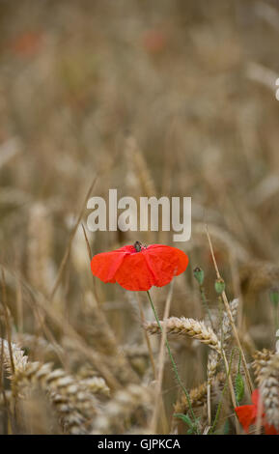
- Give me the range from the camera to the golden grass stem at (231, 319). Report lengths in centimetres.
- 46.3 centimetres.
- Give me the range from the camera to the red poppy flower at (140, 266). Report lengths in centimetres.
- 45.1 centimetres.
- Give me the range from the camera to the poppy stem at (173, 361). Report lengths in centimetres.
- 45.7 centimetres.
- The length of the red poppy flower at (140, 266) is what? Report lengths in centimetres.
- 6.8 centimetres.
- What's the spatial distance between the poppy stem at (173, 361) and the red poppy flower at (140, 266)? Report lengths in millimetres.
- 72 millimetres.
